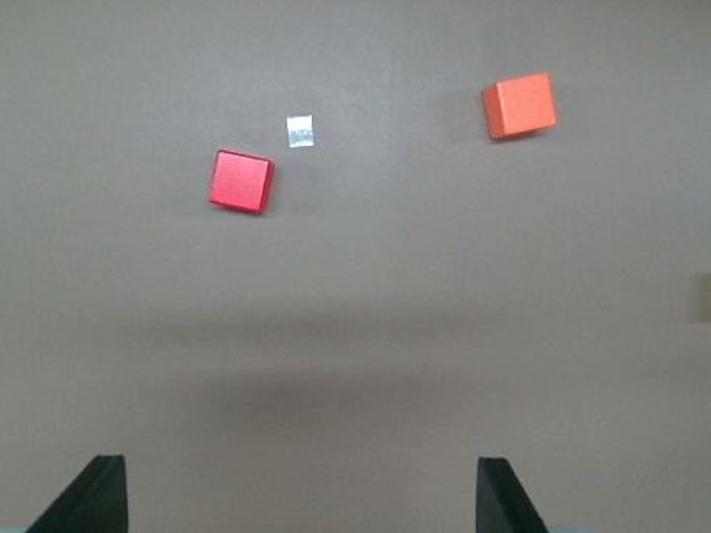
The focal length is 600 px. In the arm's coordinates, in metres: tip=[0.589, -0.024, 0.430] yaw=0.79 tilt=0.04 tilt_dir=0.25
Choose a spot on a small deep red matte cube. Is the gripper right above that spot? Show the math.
Small deep red matte cube: at (241, 177)
Spot straight below the gripper: (316, 261)
Gap right in the image ≈ -0.065 m
Gap up in the image ≈ 0.084 m
Image right, in the arm's axes = (cos(yaw), sin(yaw)) = (cos(0.79), sin(0.79)) = (0.704, 0.710)
Image up, in the arm's axes = (-sin(yaw), cos(yaw)) = (-0.710, 0.704)
Move = gap right · image right + gap up · image up = -0.065 · (0.704, 0.710) + 0.084 · (-0.710, 0.704) = (-0.105, 0.013) m
Target = tip + move = (0.589, -0.024) + (-0.105, 0.013) = (0.484, -0.011) m
Distance to move = √((-0.105)² + 0.013²) = 0.106 m
Lined up (within 0.02 m)? 0.106 ≥ 0.02, so no
